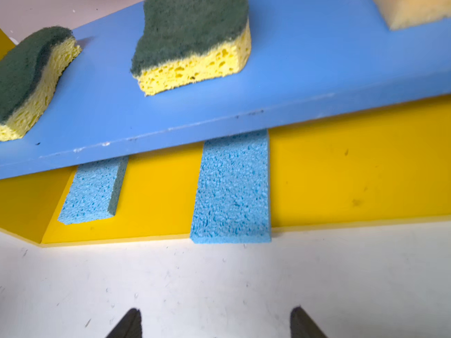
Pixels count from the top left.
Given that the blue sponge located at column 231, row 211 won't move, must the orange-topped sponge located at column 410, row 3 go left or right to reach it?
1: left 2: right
1
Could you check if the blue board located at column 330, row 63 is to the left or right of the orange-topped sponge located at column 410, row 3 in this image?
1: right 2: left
2
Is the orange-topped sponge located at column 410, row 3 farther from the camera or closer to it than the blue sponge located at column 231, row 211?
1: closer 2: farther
1
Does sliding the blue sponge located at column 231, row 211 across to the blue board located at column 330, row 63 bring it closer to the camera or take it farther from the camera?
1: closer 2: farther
1
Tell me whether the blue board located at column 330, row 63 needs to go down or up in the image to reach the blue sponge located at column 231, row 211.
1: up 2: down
2
